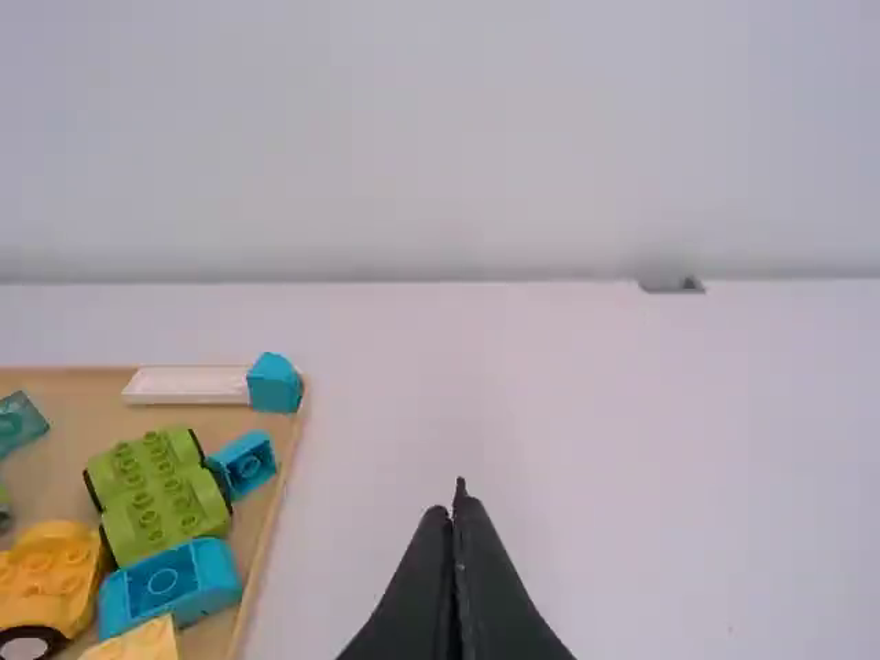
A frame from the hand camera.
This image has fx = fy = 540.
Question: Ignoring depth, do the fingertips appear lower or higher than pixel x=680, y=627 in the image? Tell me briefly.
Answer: The fingertips are higher in the image.

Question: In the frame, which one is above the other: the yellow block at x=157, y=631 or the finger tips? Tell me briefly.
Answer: The finger tips appear above the yellow block at x=157, y=631 in the frame.

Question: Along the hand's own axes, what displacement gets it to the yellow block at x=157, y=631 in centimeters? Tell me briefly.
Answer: Move 13.2 cm left, 15.1 cm down and 8.5 cm forward.

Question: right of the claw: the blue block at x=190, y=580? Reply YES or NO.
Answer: NO

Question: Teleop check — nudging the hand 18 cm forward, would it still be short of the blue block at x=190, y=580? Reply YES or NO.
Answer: NO

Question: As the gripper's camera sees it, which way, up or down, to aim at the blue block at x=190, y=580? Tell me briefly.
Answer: Down, in the camera frame.

